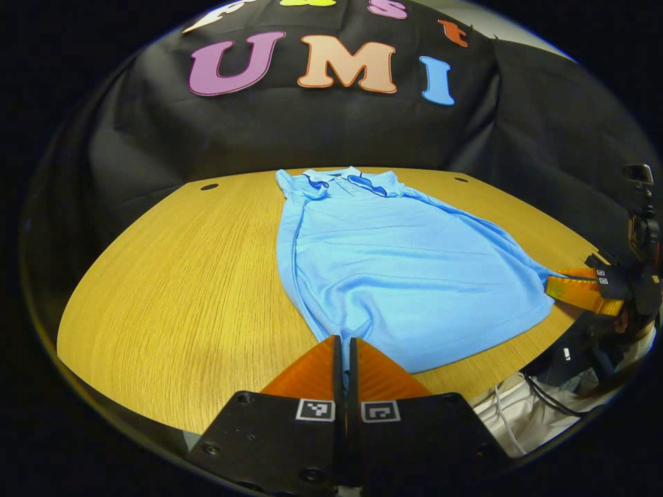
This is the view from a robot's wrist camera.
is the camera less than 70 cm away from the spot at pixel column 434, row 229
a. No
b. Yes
b
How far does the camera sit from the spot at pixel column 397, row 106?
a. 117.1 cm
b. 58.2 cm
b
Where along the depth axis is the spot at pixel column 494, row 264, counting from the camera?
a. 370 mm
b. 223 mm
b
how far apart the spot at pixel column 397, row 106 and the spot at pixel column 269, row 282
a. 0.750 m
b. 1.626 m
a
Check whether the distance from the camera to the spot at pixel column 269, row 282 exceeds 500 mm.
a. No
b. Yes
a
